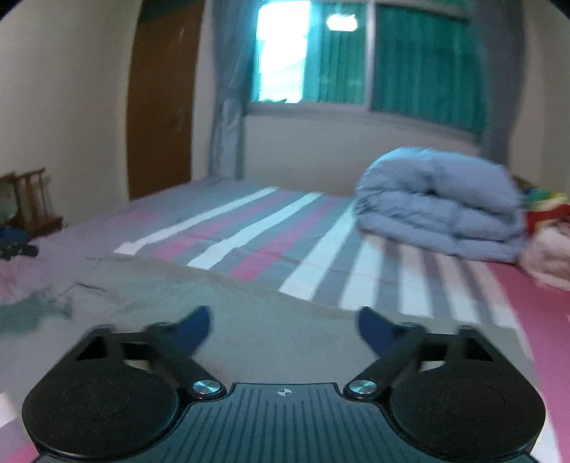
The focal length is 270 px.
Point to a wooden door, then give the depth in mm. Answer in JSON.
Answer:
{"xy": [160, 96], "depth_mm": 1730}

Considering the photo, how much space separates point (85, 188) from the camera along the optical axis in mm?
1815

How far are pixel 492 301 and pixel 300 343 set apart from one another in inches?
16.26

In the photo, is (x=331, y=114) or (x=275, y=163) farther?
(x=275, y=163)

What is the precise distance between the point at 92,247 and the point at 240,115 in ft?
4.357

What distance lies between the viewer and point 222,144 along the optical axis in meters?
1.546

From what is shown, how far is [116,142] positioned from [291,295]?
2462 millimetres

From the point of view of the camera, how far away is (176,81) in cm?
164.2

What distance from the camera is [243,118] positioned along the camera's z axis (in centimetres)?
157.6

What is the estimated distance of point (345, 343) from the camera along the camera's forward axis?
33.4 cm

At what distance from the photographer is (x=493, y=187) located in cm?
51.2

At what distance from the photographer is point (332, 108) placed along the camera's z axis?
1441mm

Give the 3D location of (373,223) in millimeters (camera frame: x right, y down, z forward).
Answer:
(235, -67, 682)

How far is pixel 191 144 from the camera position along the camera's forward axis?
177.9 centimetres

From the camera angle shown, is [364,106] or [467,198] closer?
[467,198]

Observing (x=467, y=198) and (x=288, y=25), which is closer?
(x=467, y=198)

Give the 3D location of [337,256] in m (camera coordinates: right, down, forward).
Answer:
(0.113, 0.019, 0.574)

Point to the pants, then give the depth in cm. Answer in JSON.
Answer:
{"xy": [278, 342], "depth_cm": 33.0}

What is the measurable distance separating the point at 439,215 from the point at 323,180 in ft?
3.444

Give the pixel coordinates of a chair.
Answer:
(32, 203)
